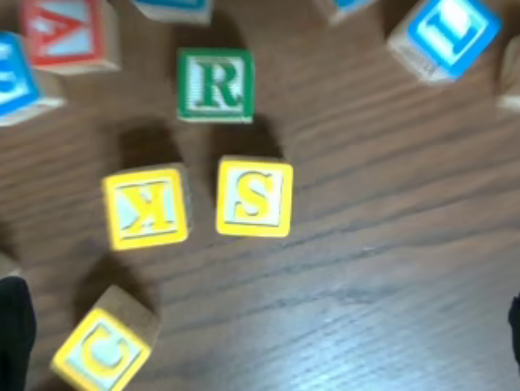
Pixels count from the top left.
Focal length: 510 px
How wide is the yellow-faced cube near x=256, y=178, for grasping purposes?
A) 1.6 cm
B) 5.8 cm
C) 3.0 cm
C)
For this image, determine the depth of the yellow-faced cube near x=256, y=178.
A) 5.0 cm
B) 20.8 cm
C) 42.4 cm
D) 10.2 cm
B)
